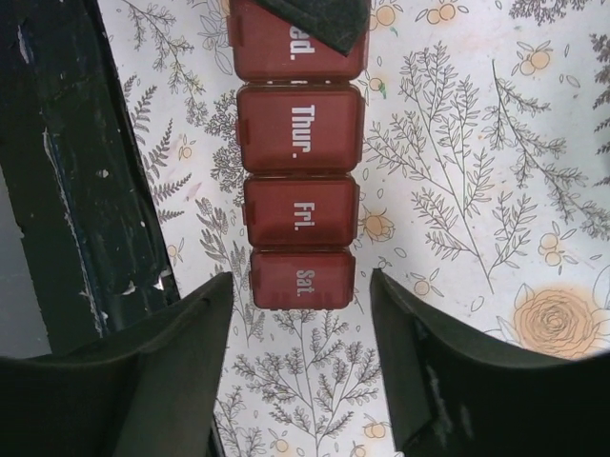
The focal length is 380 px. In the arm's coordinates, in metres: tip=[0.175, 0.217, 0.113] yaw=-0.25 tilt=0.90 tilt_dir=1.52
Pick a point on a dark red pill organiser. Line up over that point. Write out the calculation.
Dark red pill organiser: at (295, 129)
Where the gripper would land: (301, 280)
Gap right in the picture ≈ 0.007 m
Gap up in the picture ≈ 0.051 m
Picture right, in the arm's axes = (cos(yaw), sin(yaw)) = (cos(-0.25), sin(-0.25)) = (0.969, -0.247)
Picture up, in the arm's axes = (-sin(yaw), cos(yaw)) = (0.247, 0.969)
Move = gap right × picture right + gap up × picture up = 0.007 × (0.969, -0.247) + 0.051 × (0.247, 0.969) = (0.019, 0.048) m
New position = tip + move = (0.175, 0.217) + (0.019, 0.048) = (0.194, 0.265) m
Length of the move = √(0.019² + 0.048²) = 0.052 m
Lined up before the move (within 0.02 m)? 0.052 ≥ 0.02, so no
